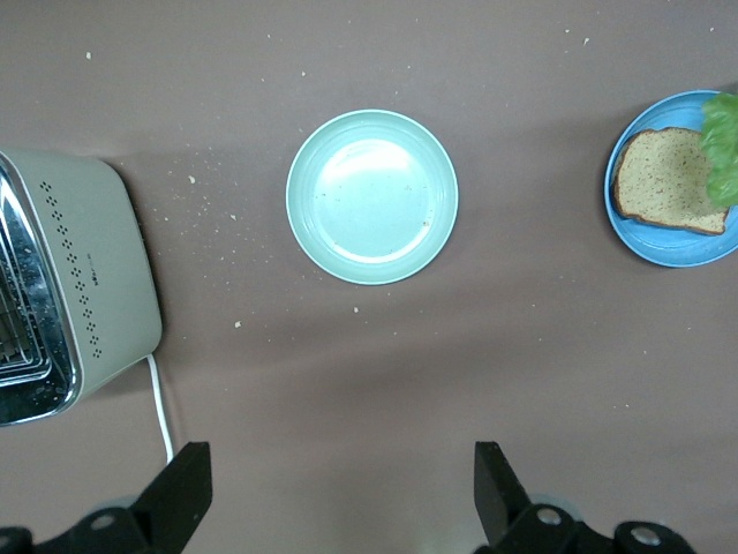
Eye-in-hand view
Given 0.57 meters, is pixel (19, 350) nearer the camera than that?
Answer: yes
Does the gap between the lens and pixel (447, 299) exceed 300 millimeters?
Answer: yes
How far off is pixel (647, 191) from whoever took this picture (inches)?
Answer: roughly 20.0 inches
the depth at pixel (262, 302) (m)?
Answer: roughly 0.560 meters
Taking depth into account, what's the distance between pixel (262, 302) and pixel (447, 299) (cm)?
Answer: roughly 23.2 centimeters
